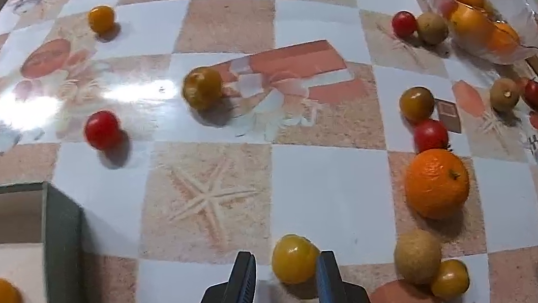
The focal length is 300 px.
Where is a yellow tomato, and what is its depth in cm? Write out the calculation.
Pixel: (293, 258)
Edges: (289, 285), (299, 235)
Apparent size = sqrt((299 - 289)**2 + (285 - 235)**2) = 51 px
Actual size ~ 2.2 cm
Depth = focal length * actual size / apparent size = 300 * 2.2 / 51 = 12.9 cm
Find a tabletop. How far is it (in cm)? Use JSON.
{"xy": [332, 190], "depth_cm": 15.5}
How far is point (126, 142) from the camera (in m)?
0.152
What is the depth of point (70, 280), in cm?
11.1
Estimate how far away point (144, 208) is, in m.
0.141
